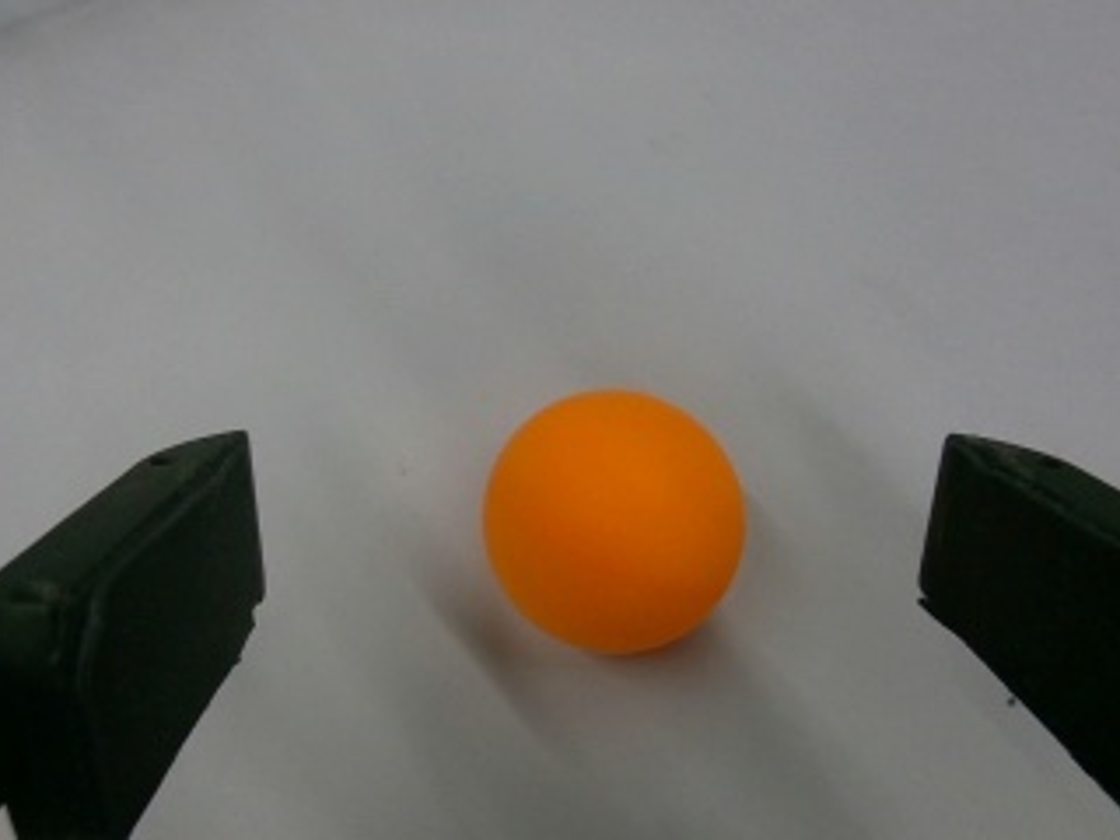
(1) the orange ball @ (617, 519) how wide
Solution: It's about 39 mm across.
